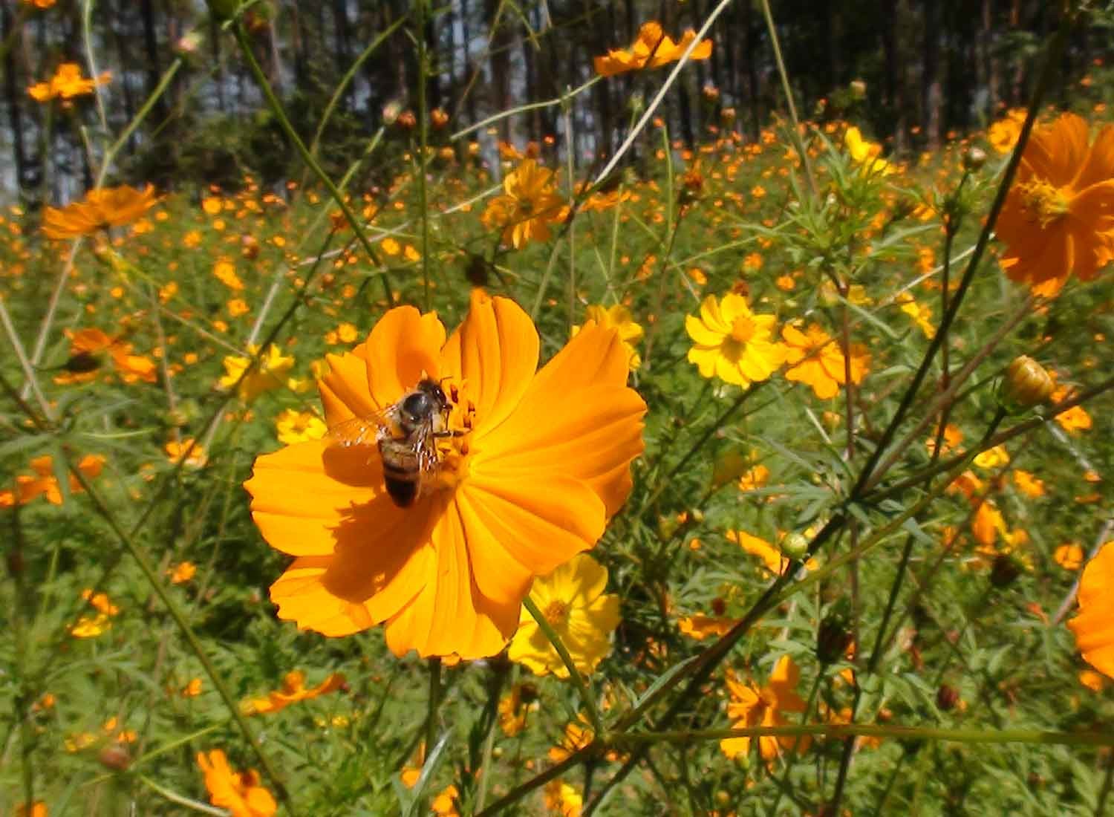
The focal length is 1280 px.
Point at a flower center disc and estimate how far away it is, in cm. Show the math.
Location: (457, 437)
Opposite edges: (449, 487), (461, 381)
Span in the image = √((461 − 449)² + (487 − 381)²) = 107 px
Actual span ≈ 1.3 cm
Distance = focal length × actual span ÷ span in the image = 1280 × 1.3 ÷ 107 = 15.6 cm
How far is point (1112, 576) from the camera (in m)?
0.120
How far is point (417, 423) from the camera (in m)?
0.157
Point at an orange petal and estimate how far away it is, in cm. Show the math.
Location: (569, 440)
Opposite edges: (474, 453), (641, 428)
Span in the image = √((641 − 474)² + (453 − 428)²) = 169 px
Actual span ≈ 1.9 cm
Distance = focal length × actual span ÷ span in the image = 1280 × 1.9 ÷ 169 = 14.4 cm
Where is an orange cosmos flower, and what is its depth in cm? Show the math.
Location: (472, 494)
Opposite edges: (278, 614), (623, 347)
Span in the image = √((623 − 278)² + (614 − 347)²) = 436 px
Actual span ≈ 5.2 cm
Distance = focal length × actual span ÷ span in the image = 1280 × 5.2 ÷ 436 = 15.3 cm
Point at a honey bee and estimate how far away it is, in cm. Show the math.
Location: (403, 440)
Opposite edges: (383, 480), (434, 381)
Span in the image = √((434 − 383)² + (480 − 381)²) = 111 px
Actual span ≈ 1.4 cm
Distance = focal length × actual span ÷ span in the image = 1280 × 1.4 ÷ 111 = 16.1 cm
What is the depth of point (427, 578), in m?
0.151
